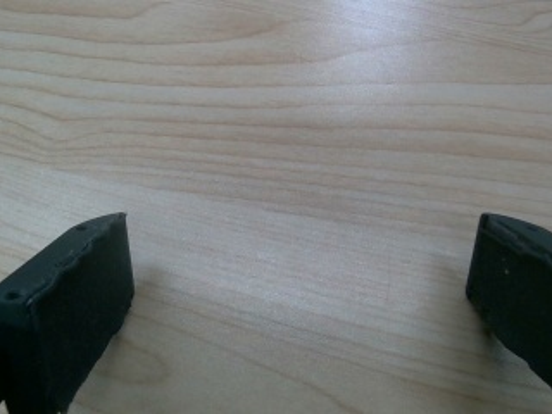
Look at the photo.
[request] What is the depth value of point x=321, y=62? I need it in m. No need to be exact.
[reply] 0.14 m
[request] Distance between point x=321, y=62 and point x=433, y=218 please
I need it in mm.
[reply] 69 mm
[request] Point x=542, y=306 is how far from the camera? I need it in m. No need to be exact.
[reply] 0.07 m
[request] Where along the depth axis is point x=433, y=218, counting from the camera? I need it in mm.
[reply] 110 mm
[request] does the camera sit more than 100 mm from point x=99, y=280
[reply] nope
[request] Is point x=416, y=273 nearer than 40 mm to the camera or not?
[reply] nope
